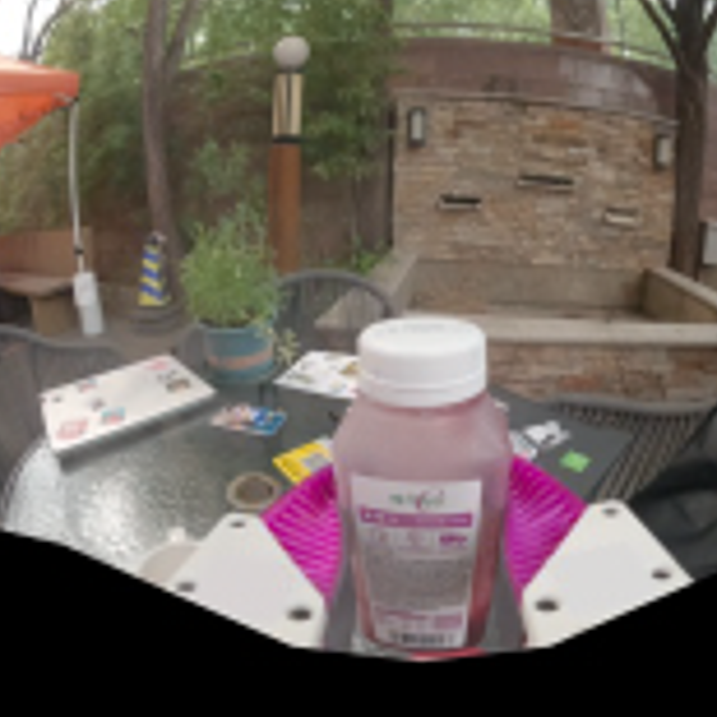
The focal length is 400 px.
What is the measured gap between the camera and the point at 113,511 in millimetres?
392

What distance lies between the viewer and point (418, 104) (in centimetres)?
285.3

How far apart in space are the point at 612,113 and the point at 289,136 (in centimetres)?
267.4

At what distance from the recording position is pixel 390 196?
3229mm

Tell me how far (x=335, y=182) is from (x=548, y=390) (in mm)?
2481

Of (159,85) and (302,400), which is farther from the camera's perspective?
(159,85)

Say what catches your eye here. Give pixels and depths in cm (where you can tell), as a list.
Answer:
- dark table (182, 474): 47.6 cm
- potted plant (228, 289): 63.7 cm
- white screw cap (418, 358)
- translucent plastic bottle (418, 483)

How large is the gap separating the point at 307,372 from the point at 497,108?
3080 mm

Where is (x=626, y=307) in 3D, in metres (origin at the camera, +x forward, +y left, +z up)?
(3.034, -2.387, 0.386)

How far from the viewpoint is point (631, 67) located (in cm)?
222.9

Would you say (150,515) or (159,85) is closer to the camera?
(150,515)

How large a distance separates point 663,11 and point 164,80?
447.5 centimetres

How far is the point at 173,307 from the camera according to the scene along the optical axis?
311.6 cm

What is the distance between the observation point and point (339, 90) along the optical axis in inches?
92.11

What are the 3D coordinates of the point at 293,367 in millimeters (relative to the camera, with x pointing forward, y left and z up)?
(763, 124, -20)

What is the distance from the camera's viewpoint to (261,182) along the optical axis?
2.551 metres

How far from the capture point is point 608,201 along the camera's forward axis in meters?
2.747
